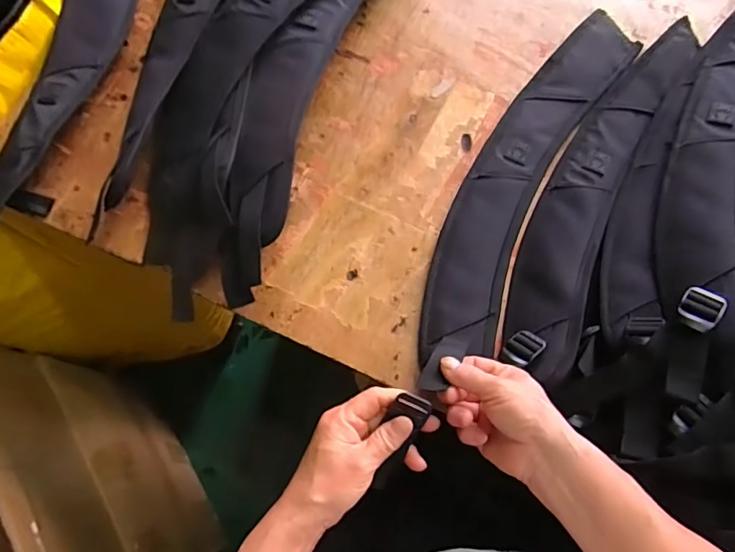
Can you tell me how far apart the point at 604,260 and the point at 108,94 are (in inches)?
21.13

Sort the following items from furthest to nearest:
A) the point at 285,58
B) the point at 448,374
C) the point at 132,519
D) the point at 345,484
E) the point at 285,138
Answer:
the point at 132,519, the point at 285,58, the point at 285,138, the point at 448,374, the point at 345,484

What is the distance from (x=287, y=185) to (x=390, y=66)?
0.214m

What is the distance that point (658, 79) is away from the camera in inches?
20.78

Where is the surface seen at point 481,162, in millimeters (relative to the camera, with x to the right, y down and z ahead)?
(119, -115, 524)

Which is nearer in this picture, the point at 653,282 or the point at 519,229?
the point at 653,282

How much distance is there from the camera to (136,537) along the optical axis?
0.752 metres

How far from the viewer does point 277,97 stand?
503 millimetres

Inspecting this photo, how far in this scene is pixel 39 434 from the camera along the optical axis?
0.707m

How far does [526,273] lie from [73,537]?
0.662m

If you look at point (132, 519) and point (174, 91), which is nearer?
point (174, 91)

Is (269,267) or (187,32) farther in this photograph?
(187,32)

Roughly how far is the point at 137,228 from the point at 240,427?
714 millimetres

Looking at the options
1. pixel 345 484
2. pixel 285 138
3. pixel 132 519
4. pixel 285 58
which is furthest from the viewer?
pixel 132 519

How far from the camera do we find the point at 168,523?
83.4cm

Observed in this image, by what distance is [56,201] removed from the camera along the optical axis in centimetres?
54.3

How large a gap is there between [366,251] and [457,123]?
0.174 metres

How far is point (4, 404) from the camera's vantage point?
68.4cm

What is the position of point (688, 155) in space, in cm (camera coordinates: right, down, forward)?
(30.6, -11.4, 46.7)

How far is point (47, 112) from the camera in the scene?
55.1 centimetres

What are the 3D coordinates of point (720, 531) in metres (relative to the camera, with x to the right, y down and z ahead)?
(0.243, 0.175, 0.315)

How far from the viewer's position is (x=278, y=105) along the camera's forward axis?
0.497 m

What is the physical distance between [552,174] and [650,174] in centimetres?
9.3
